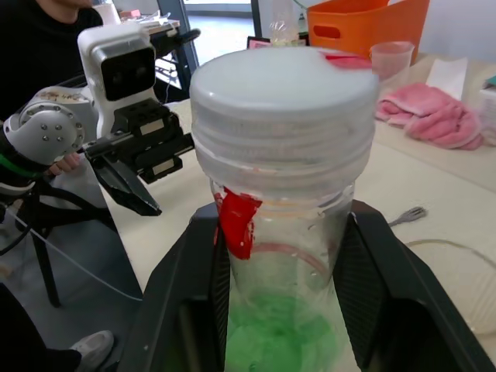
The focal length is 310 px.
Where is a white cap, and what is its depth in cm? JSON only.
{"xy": [283, 125], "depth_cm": 5.3}
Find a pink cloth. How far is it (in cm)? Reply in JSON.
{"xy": [431, 116], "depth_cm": 44.5}
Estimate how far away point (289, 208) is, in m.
0.06
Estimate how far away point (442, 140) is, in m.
0.43
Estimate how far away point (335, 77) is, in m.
0.06
